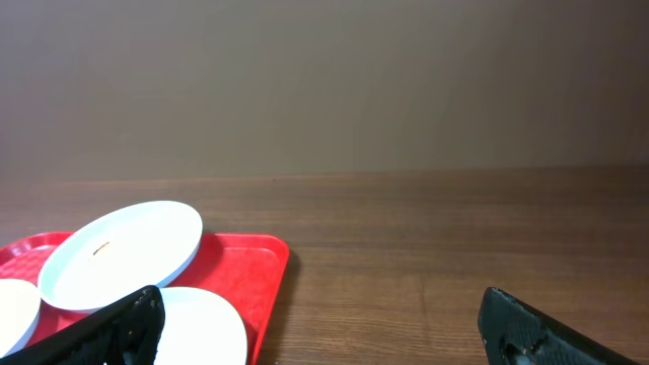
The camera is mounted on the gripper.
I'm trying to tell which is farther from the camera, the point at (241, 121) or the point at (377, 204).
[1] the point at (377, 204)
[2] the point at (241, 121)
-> [2]
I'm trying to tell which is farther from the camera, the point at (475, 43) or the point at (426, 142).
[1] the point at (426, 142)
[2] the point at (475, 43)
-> [1]
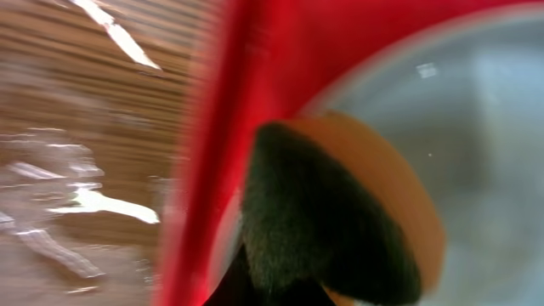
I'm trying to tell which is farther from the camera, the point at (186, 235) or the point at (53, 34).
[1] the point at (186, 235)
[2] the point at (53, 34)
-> [1]
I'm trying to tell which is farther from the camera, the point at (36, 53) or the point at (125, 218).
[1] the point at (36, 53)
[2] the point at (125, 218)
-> [2]
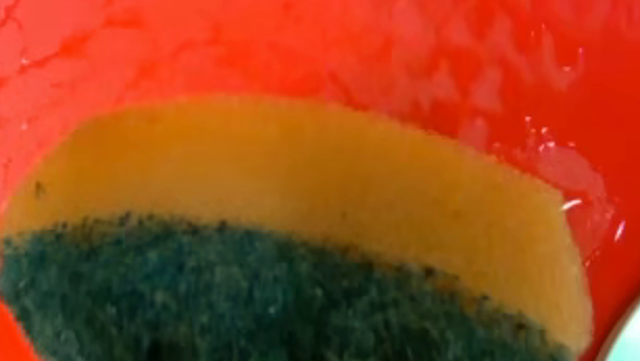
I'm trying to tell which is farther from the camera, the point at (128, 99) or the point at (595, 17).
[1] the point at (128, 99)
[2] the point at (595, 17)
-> [2]
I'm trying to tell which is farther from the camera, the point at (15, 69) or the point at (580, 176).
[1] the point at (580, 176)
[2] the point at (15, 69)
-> [1]
